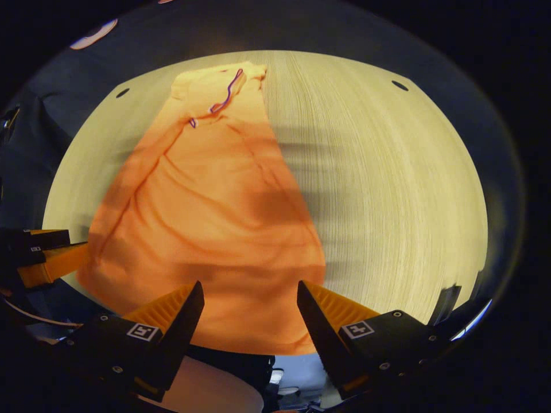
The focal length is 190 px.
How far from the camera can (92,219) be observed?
0.176m

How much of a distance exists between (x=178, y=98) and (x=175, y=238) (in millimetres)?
281

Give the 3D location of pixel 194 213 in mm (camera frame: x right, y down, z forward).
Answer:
(-84, 8, 178)

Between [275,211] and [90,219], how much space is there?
0.286 metres

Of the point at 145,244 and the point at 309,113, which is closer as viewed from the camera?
the point at 145,244

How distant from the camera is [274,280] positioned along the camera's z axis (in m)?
0.162

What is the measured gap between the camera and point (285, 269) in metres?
0.165

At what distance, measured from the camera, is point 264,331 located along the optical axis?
0.145m

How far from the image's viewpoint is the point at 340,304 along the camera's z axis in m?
0.103

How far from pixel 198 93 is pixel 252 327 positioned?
15.39 inches

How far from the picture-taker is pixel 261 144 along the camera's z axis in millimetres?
209

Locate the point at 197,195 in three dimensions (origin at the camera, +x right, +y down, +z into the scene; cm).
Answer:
(-8.3, -1.3, 18.4)

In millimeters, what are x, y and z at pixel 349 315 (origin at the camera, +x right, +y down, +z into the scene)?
(49, 74, 88)

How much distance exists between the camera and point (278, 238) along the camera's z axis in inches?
6.86

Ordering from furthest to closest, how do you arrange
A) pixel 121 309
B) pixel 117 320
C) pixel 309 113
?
pixel 309 113, pixel 121 309, pixel 117 320

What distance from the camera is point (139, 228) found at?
6.64 inches

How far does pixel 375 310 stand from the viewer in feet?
0.523

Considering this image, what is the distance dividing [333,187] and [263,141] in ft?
0.337

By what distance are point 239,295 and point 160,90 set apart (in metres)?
0.485

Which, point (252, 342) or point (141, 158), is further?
point (141, 158)

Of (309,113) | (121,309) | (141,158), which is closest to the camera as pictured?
(121,309)

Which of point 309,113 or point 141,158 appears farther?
point 309,113

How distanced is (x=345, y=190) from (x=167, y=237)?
20.6cm
